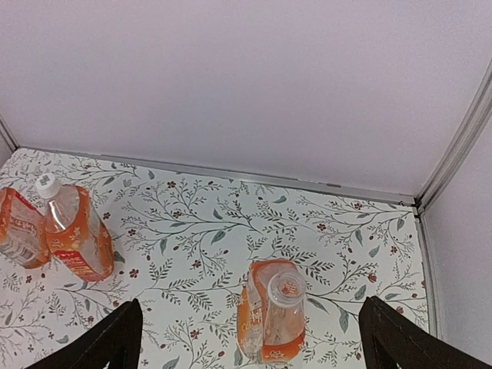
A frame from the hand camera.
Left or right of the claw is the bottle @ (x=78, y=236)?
From what I can see, left.
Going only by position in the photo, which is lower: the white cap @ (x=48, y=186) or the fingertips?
The fingertips are lower in the photo.
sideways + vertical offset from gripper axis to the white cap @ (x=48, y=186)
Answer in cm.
You'd move 23.8 cm left and 2.4 cm down.
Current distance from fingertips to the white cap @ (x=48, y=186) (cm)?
29.1 cm in a straight line.
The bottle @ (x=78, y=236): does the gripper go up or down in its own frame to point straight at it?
Go down.
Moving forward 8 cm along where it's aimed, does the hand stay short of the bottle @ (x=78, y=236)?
Yes.
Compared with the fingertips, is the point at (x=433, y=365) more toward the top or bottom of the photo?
The point at (x=433, y=365) is nearer the bottom of the photo than the fingertips.
